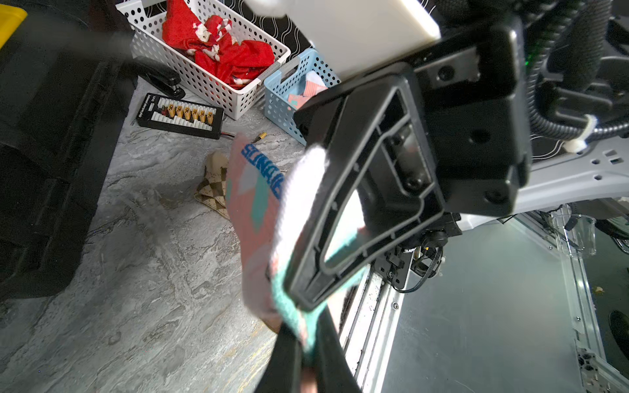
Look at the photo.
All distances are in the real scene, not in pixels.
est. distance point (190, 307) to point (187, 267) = 52mm
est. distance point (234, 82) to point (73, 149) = 289mm
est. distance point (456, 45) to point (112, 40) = 458mm
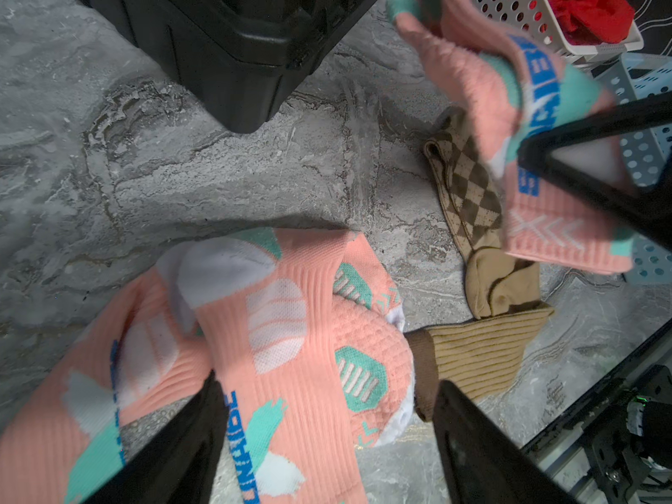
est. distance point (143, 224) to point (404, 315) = 226mm
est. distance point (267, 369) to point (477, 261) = 231mm
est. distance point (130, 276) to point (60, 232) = 49mm
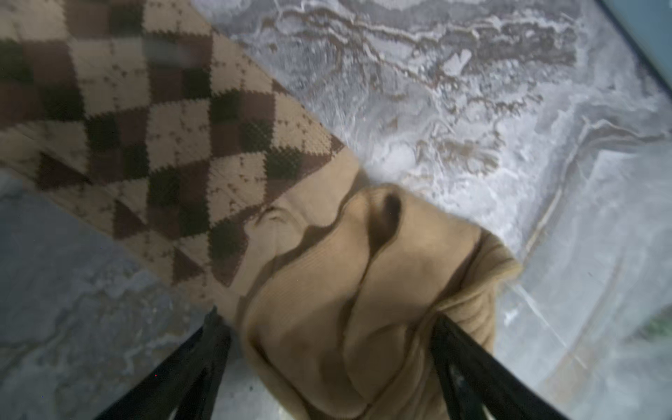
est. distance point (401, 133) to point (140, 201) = 105mm
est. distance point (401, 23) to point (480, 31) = 37mm
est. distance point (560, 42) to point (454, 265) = 112mm
